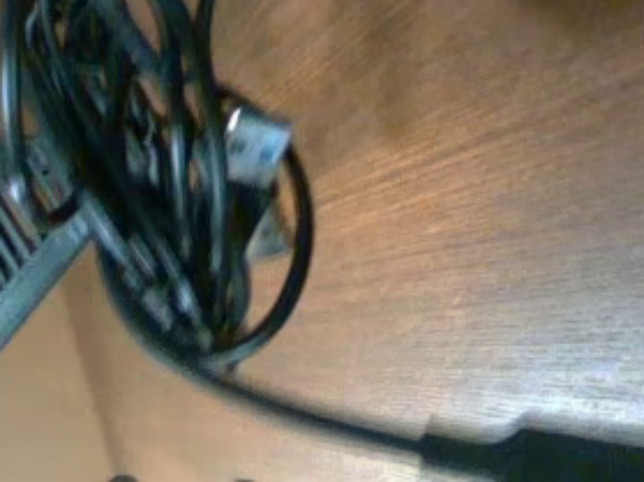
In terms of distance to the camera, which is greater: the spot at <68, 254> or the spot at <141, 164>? The spot at <68, 254>
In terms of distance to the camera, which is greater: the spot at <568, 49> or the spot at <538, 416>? The spot at <538, 416>
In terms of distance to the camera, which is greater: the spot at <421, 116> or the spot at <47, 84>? The spot at <421, 116>
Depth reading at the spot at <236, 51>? Around 317 millimetres
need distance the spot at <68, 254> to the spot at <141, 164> Around 50 millimetres
